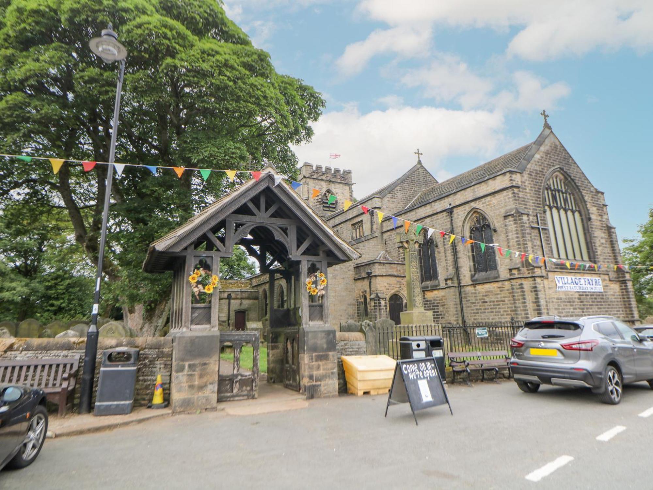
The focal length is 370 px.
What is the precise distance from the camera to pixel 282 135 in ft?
55.7

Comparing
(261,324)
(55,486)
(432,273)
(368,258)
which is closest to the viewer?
(55,486)

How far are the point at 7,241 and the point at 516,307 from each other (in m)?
25.5

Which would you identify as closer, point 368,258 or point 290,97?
point 290,97

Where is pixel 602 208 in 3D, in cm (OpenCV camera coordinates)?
(1694, -227, 2300)

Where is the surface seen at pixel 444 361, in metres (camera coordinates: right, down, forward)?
(2.94, 2.92, 9.34)

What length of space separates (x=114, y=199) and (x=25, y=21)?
705cm

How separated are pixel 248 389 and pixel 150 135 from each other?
13.4 m

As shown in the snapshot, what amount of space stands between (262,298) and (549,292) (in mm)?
21068

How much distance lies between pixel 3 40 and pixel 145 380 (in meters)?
14.2

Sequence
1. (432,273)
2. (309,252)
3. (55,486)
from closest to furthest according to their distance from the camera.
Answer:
1. (55,486)
2. (309,252)
3. (432,273)

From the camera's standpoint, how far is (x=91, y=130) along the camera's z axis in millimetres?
16203

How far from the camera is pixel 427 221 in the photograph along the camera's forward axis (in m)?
24.5

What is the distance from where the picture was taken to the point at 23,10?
1300 centimetres

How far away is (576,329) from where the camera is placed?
7.43 m

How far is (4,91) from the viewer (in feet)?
45.3

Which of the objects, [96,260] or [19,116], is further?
[96,260]

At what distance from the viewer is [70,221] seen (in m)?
23.5

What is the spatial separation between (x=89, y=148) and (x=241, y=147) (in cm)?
823

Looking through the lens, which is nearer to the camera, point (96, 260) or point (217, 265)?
point (217, 265)

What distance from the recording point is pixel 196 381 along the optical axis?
280 inches

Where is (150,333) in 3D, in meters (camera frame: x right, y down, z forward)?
(-7.51, 3.76, 15.96)

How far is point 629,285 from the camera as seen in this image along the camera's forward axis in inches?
839
